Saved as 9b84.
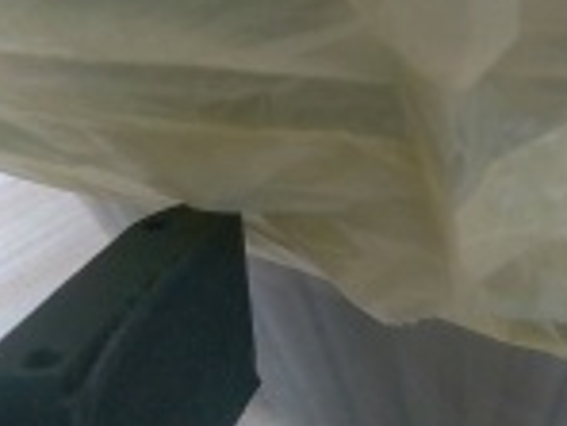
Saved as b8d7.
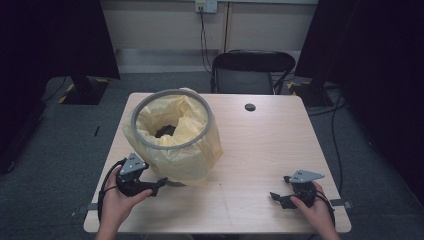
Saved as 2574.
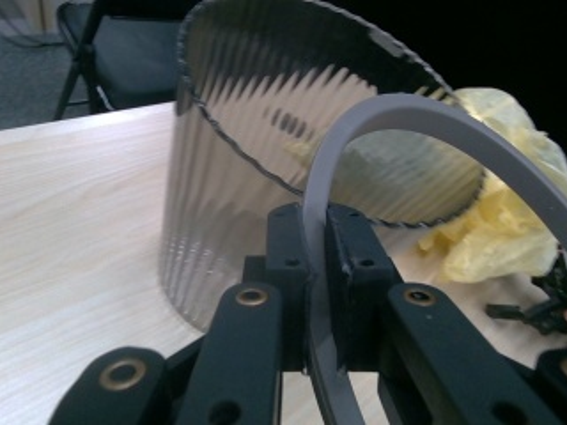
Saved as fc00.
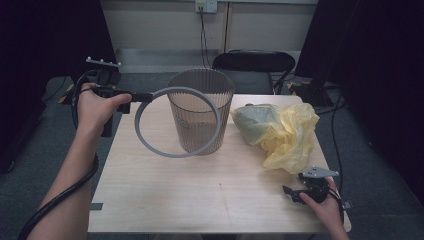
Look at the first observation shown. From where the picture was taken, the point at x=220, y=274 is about 91 millimetres away.
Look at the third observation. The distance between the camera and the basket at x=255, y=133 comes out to 321 millimetres.
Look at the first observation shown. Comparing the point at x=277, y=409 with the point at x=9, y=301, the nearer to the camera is the point at x=277, y=409.
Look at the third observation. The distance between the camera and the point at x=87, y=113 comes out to 1173 millimetres.
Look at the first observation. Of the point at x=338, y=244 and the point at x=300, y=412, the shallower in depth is the point at x=338, y=244.
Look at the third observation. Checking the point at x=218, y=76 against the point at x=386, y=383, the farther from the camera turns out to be the point at x=218, y=76.
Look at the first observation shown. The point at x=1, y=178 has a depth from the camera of 252 millimetres.
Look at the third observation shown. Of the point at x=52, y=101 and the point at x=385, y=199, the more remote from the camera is the point at x=52, y=101.
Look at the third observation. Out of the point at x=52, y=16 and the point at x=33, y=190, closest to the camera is the point at x=33, y=190.
